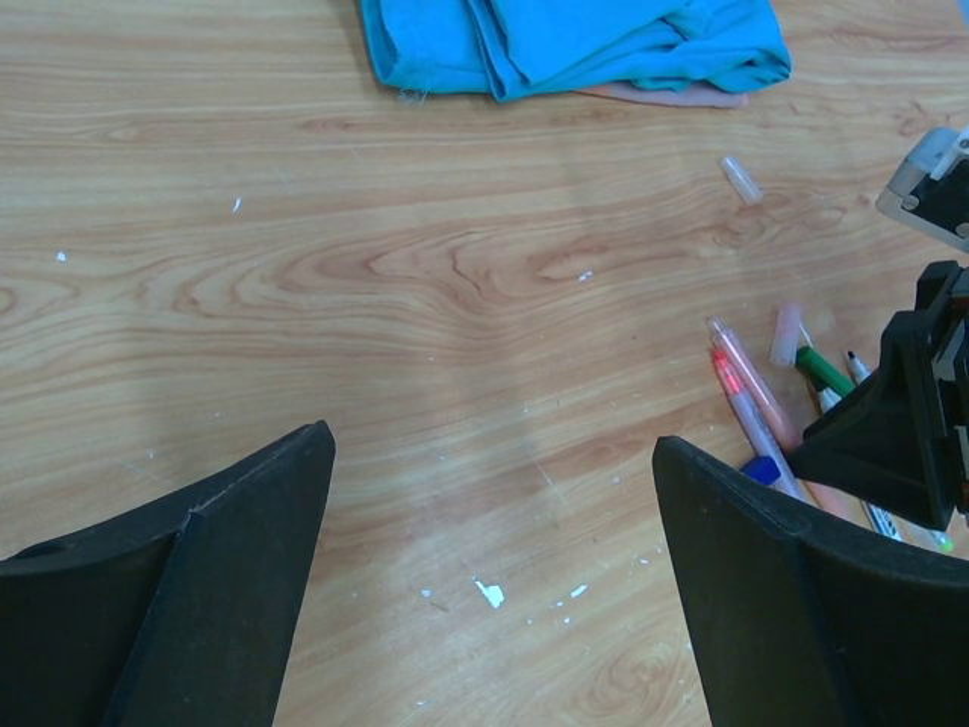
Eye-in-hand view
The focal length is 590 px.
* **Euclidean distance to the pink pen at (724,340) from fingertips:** 8.9 in
